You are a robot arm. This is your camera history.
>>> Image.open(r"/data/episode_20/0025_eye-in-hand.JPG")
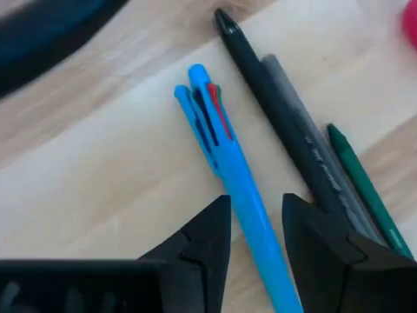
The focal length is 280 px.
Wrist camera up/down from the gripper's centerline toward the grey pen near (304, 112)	up
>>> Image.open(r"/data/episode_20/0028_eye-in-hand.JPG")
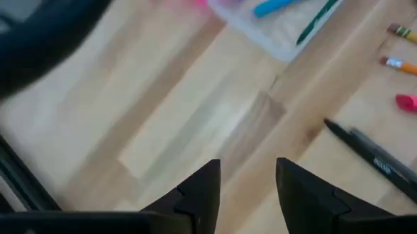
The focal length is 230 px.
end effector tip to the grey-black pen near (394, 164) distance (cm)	20
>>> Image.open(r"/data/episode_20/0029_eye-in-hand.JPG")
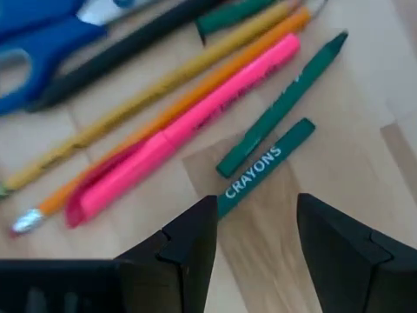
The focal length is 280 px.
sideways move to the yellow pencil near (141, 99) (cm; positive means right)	-5
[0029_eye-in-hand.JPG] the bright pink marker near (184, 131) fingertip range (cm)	5
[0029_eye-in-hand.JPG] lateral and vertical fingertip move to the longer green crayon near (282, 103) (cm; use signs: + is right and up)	(1, 4)
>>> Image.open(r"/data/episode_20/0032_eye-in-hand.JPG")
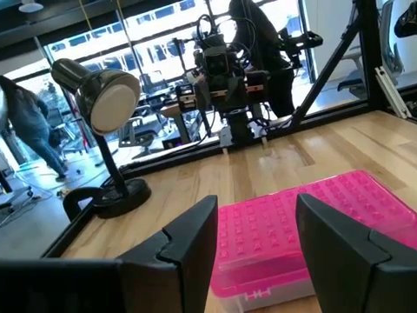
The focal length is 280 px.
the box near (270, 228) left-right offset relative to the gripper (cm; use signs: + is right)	3
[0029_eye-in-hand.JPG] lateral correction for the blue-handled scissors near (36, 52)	left
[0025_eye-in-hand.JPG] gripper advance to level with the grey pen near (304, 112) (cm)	4
